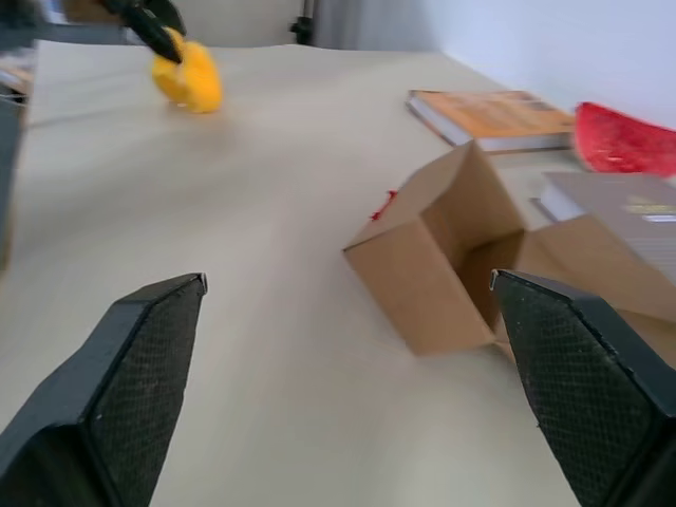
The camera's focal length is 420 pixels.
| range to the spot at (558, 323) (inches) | 3.0 |
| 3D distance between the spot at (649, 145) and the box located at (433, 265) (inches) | 19.4 |
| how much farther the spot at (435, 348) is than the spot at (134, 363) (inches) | 7.0 |
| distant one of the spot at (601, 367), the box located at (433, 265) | box located at (433, 265) |
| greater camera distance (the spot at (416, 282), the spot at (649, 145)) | spot at (649, 145) |
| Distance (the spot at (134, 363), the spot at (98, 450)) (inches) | 0.5 |
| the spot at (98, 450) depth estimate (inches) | 2.2 |
